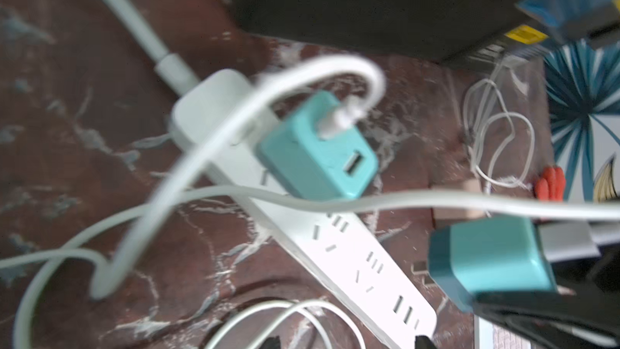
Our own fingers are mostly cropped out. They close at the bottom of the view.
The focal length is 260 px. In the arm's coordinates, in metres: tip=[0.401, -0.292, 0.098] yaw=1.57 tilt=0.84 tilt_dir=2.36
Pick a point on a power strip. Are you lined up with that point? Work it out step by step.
Power strip: at (361, 257)
Where the gripper would land if lowered straight down: (268, 301)
Offset right in the picture ≈ 0.053 m
Offset up in the picture ≈ 0.022 m
Picture right, in the arm's axes = (cos(yaw), sin(yaw)) = (cos(1.57), sin(1.57)) = (0.001, 1.000)
Picture up, in the arm's axes = (-sin(yaw), cos(yaw)) = (-1.000, 0.001)
Move = offset right × picture right + offset up × picture up = 0.053 × (0.001, 1.000) + 0.022 × (-1.000, 0.001) = (-0.022, 0.053) m
Target = tip + move = (0.401, -0.292) + (-0.022, 0.053) = (0.379, -0.239) m
Length of the move = √((-0.022)² + 0.053²) = 0.057 m
Lined up (within 0.02 m)? 0.057 ≥ 0.02, so no
